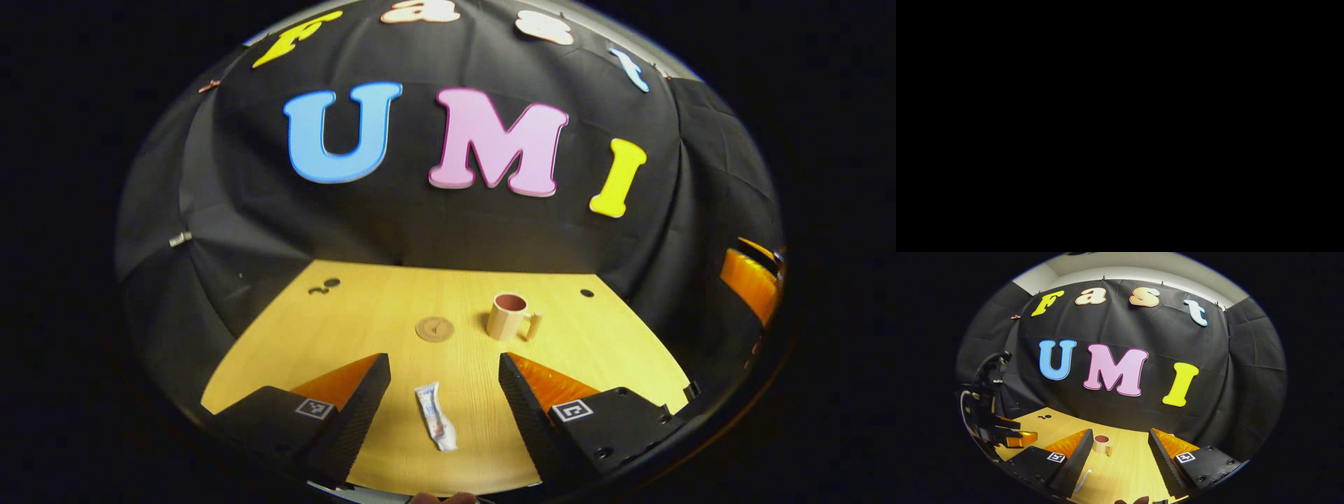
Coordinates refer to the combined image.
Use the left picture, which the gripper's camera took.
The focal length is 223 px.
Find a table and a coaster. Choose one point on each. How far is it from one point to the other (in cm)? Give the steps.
Table: pixel (336, 328), depth ≈ 45.2 cm
Coaster: pixel (434, 328), depth ≈ 50.0 cm
Offset across the image ≈ 22.9 cm
Depth offset = 50.0 - 45.2 = 4.8 cm
Total distance = sqrt(offset across the image^2 + depth offset^2) = sqrt(22.9^2 + 4.8^2) = 23.4 cm
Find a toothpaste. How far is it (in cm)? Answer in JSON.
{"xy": [436, 424], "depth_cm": 26.4}
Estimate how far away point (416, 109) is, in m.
0.42
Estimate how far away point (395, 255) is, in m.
0.70
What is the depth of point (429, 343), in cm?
45.6
